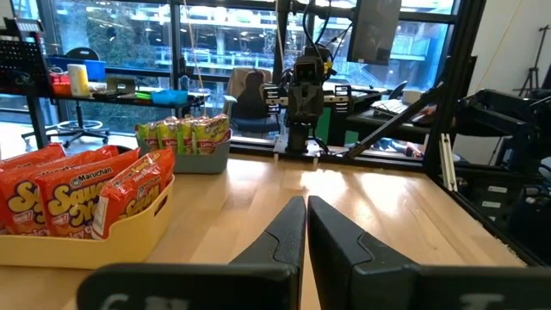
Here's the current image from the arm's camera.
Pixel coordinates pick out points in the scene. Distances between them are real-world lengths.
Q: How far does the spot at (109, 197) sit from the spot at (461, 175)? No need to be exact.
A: Roughly 80 cm.
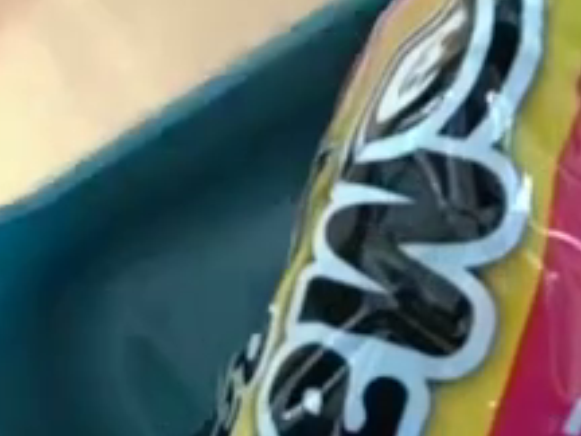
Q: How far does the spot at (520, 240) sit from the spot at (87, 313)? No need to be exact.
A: Roughly 14 cm.
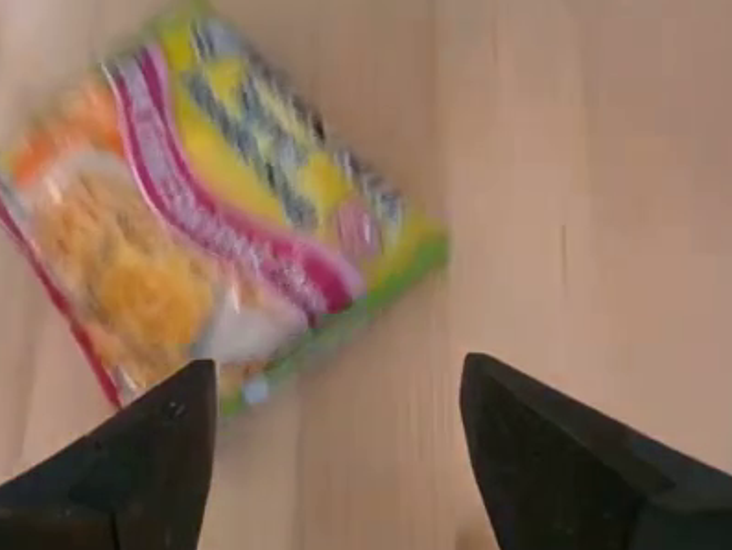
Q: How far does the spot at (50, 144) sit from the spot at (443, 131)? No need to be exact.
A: Roughly 14 cm.
